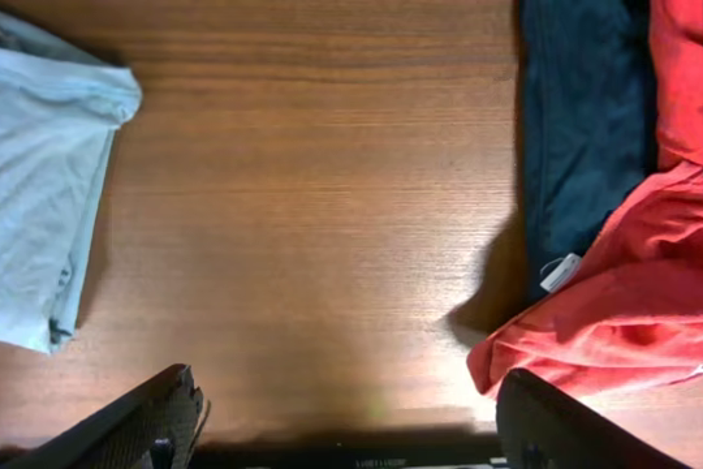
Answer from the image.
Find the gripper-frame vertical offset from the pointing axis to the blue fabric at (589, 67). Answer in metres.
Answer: The up/down offset of the blue fabric at (589, 67) from the tool axis, in gripper coordinates, is 0.057 m up.
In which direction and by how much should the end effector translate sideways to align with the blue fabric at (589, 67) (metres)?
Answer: The lateral offset of the blue fabric at (589, 67) from the gripper fingertips is 0.147 m right.
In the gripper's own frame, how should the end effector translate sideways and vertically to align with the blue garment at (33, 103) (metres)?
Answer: The in-plane displacement from the gripper axis to the blue garment at (33, 103) amounts to 0.203 m left and 0.035 m up.
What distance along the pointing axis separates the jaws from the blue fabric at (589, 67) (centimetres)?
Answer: The remaining forward travel before the fingers are even with the blue fabric at (589, 67) is 20.4 cm.
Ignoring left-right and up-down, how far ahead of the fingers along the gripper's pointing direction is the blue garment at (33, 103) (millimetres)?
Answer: In the gripper's forward direction, the gap from the tips to the blue garment at (33, 103) measures 206 mm.
